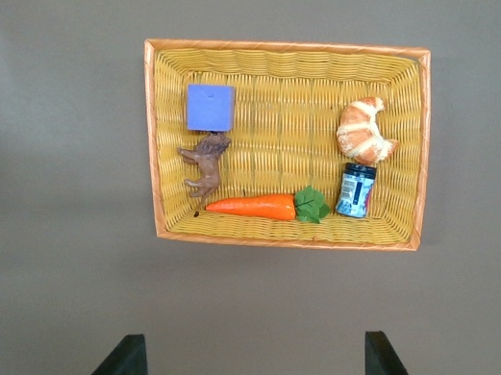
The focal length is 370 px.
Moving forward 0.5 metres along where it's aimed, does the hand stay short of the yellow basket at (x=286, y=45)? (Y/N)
N

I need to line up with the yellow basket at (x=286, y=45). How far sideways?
Approximately 1.9 centimetres right.

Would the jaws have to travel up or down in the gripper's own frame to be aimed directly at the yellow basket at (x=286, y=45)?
It's up.

